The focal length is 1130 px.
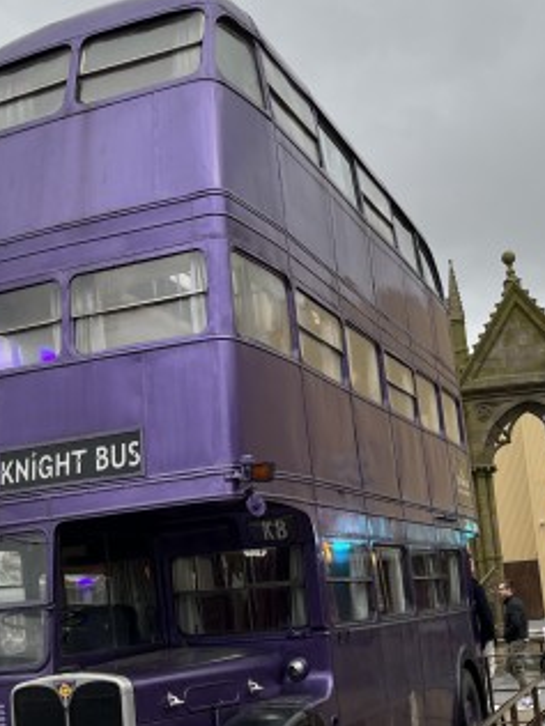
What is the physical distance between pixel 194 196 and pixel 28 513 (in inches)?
89.3

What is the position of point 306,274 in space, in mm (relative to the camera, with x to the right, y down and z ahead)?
(253, -657, 8555)

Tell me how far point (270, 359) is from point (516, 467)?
3801 centimetres

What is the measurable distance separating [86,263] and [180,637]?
282 cm

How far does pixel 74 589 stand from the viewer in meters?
7.52

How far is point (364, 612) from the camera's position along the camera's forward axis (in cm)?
847

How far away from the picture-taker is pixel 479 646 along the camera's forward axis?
42.0 ft

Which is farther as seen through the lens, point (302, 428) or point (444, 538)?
point (444, 538)

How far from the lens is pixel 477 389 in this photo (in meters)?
27.2

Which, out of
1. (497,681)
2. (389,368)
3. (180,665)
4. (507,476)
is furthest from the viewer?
(507,476)

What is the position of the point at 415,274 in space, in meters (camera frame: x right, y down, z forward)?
(1.55, -0.96, 12.56)

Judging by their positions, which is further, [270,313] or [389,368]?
[389,368]

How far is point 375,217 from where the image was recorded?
11389 millimetres

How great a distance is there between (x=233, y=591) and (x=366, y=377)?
2.57m

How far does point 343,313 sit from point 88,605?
130 inches

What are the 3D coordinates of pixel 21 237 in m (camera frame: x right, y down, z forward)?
(-1.70, -0.85, 7.63)

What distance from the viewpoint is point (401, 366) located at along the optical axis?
11096 mm

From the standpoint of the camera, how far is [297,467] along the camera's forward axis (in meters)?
7.55

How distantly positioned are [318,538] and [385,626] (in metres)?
1.61

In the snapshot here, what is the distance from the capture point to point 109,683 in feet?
20.8

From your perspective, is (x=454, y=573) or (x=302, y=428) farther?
(x=454, y=573)

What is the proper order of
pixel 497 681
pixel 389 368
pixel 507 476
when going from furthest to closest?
pixel 507 476, pixel 497 681, pixel 389 368

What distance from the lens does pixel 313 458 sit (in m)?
7.91
